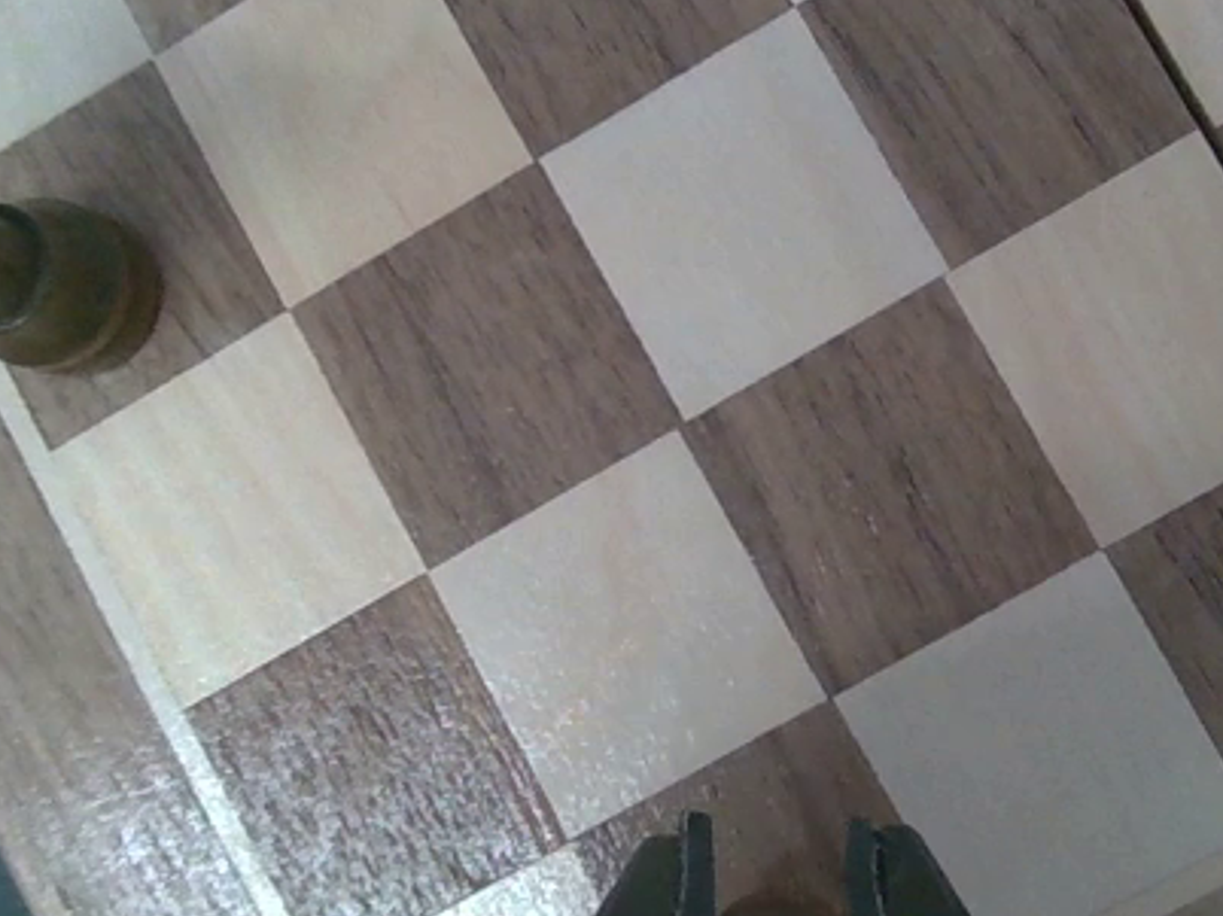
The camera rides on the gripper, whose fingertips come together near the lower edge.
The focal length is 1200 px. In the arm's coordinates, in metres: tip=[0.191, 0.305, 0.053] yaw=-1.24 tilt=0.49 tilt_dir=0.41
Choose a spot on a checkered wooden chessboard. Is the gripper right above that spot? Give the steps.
Checkered wooden chessboard: pixel (743, 372)
Spot straight below the gripper: (776, 898)
Error right in the picture ≈ -0.004 m
Error up in the picture ≈ 0.045 m
Picture right, in the arm's axes = (cos(yaw), sin(yaw)) = (cos(-1.24), sin(-1.24)) = (0.325, -0.946)
Picture up, in the arm's axes = (-sin(yaw), cos(yaw)) = (0.946, 0.325)
Move = error right * picture right + error up * picture up = -0.004 * (0.325, -0.946) + 0.045 * (0.946, 0.325) = (0.041, 0.018) m
Target = tip + move = (0.191, 0.305) + (0.041, 0.018) = (0.232, 0.323) m
Distance to move = sqrt(0.041^2 + 0.018^2) = 0.045 m
Lined up (within 0.02 m)? 0.045 >= 0.02, so no
